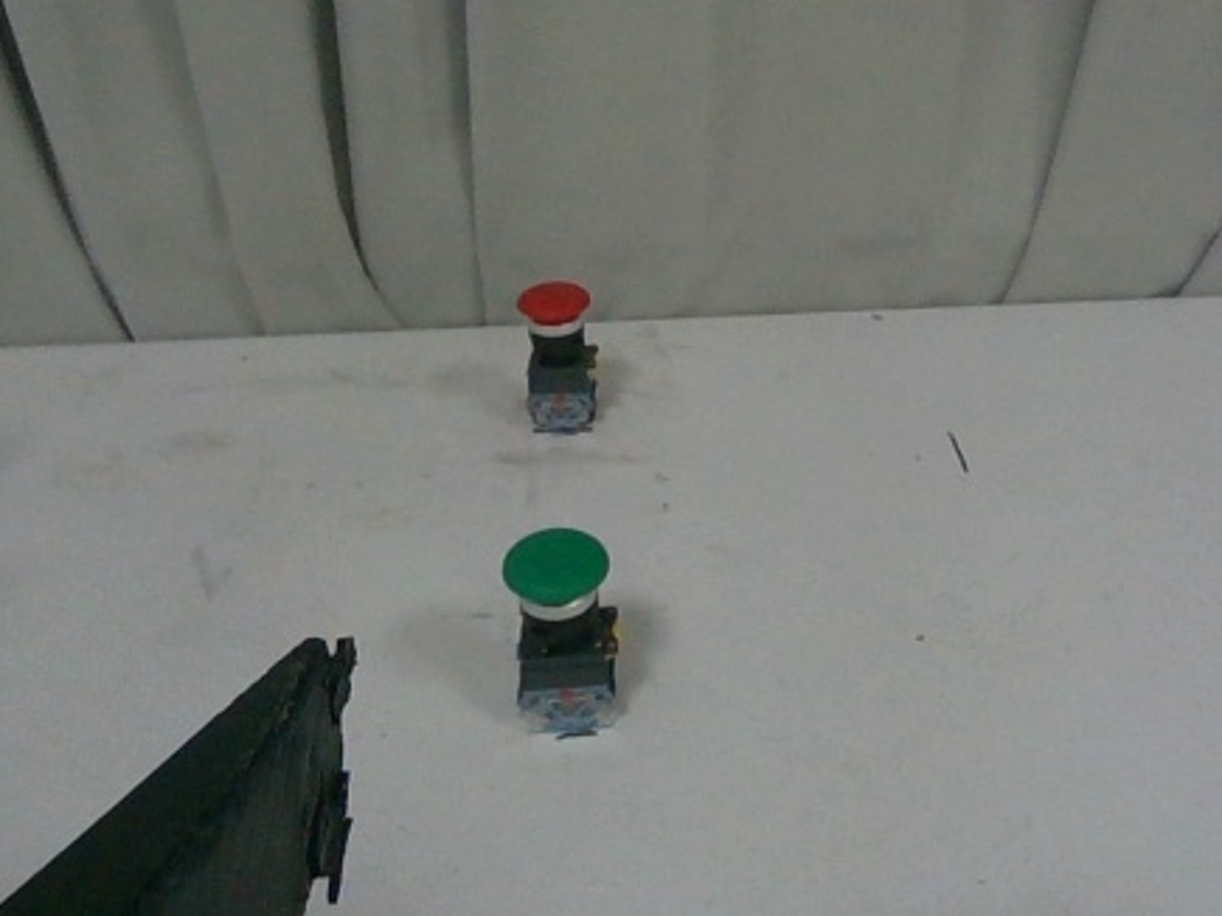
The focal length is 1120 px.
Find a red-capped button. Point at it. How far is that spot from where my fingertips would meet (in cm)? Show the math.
Where the fingertips would meet: at (752, 644), depth ~ 10.0 cm
Red-capped button: at (554, 302), depth ~ 57.7 cm
Forward = object depth - fingertip depth = 57.7 - 10.0 = 47.7 cm
Right of the fingertips ~ -6.4 cm
Down from the fingertips ~ -6.9 cm
Distance = sqrt(forward**2 + right**2 + down**2) = sqrt(47.7**2 + (-6.4)**2 + (-6.9)**2) = 48.6 cm
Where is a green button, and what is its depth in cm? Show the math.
Pixel: (554, 568)
Edges: (504, 567), (608, 567)
Apparent size = 608 - 504 = 104 px
Actual size ~ 3.7 cm
Depth = focal length * actual size / apparent size = 1120 * 3.7 / 104 = 39.8 cm
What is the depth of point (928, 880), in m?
0.366
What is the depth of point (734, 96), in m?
0.619
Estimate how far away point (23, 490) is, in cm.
57.3
